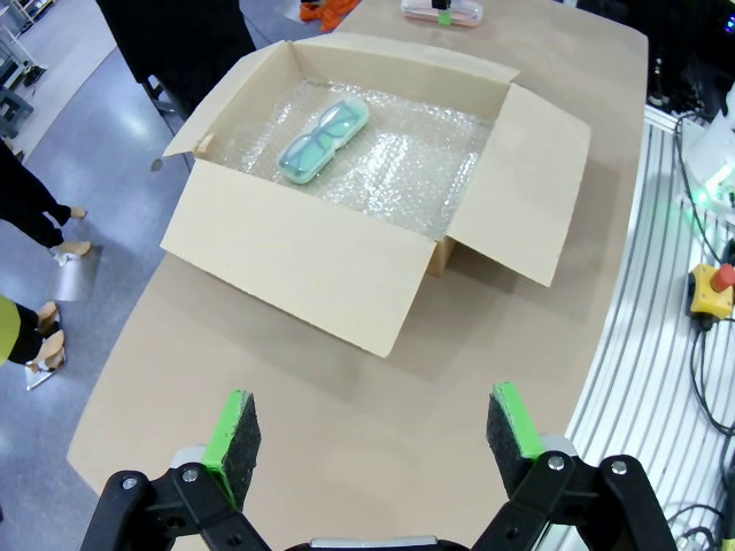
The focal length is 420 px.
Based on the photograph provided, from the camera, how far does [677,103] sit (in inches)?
55.63

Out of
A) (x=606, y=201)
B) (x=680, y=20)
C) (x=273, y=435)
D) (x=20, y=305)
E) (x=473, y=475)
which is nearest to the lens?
(x=473, y=475)

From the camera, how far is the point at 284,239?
1.500 feet

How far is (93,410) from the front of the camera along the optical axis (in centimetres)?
50.5

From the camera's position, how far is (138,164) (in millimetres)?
1857

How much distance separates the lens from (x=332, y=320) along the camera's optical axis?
42.8 cm

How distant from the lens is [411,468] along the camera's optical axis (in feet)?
1.410

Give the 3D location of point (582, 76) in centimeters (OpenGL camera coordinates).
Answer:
(37.8, 36.1, -60.1)

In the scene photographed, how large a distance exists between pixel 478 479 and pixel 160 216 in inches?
68.45

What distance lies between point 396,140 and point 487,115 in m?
0.138

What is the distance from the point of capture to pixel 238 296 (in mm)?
537

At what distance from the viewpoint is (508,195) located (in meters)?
0.423

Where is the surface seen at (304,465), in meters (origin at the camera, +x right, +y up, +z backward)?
(-0.072, -0.212, -0.447)

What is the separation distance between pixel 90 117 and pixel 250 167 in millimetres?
2391

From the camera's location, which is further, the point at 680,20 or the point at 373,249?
the point at 680,20

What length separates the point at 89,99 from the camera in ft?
7.268

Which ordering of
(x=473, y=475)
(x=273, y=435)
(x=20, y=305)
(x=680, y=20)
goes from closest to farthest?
1. (x=473, y=475)
2. (x=273, y=435)
3. (x=680, y=20)
4. (x=20, y=305)

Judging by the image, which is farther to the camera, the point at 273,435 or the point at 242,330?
the point at 242,330

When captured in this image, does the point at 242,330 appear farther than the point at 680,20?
No

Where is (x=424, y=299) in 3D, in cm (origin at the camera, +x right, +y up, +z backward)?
(6.9, -2.1, -49.9)

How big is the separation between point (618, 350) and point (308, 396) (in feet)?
1.558

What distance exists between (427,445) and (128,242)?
1.724 m

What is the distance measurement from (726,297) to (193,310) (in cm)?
83.7
